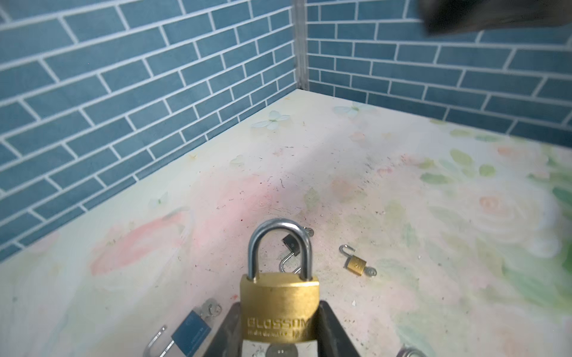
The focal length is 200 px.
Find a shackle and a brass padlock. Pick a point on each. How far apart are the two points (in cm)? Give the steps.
Shackle: pixel (300, 232), depth ≈ 8.9 cm
Brass padlock: pixel (278, 296), depth ≈ 8.5 cm
Gap in the image plane ≈ 2.7 cm
Depth gap = 8.9 − 8.5 = 0.4 cm
Distance = √(gap in the image plane² + depth gap²) = √(2.7² + 0.4²) = 2.7 cm
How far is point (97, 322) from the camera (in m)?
0.287
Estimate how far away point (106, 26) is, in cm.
38.1
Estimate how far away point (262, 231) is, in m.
0.089
